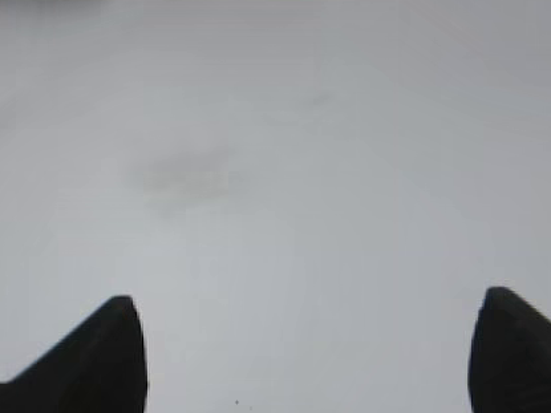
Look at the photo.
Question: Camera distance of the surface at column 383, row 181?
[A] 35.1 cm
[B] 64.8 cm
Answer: A

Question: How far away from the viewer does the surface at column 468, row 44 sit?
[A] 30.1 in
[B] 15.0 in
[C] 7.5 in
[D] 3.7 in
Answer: B

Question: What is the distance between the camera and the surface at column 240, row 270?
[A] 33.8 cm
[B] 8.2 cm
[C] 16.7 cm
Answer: A

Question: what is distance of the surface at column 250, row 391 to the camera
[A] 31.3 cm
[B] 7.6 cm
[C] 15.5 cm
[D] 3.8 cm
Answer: A

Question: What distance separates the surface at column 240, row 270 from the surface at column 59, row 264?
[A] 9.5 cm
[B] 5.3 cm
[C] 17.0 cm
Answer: A

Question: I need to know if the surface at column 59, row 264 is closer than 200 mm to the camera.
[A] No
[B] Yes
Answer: A

